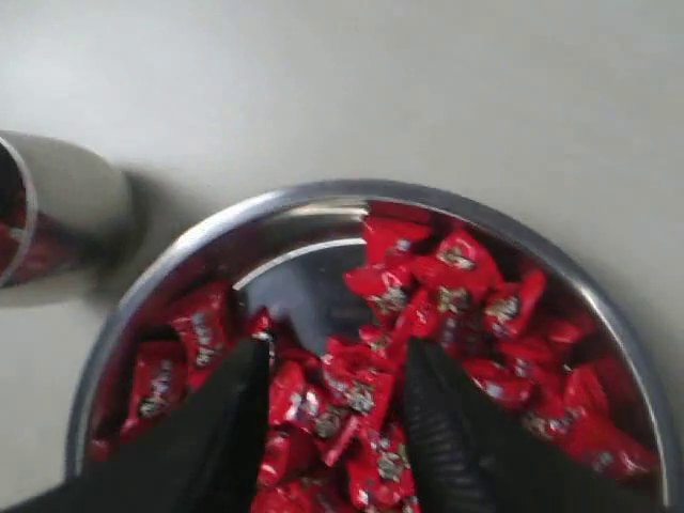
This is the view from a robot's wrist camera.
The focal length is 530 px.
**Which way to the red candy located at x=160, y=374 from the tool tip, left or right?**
I'd say left.

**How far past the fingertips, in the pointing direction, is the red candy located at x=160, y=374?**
I'd say 9.3 centimetres.

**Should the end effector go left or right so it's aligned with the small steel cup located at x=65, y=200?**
Going by the photo, left.

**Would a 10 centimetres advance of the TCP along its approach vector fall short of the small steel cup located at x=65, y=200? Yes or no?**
No.

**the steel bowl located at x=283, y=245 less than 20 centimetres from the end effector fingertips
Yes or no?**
Yes.

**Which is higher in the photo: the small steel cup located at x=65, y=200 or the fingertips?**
The small steel cup located at x=65, y=200 is higher in the photo.

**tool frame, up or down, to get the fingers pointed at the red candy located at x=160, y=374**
Shift down.

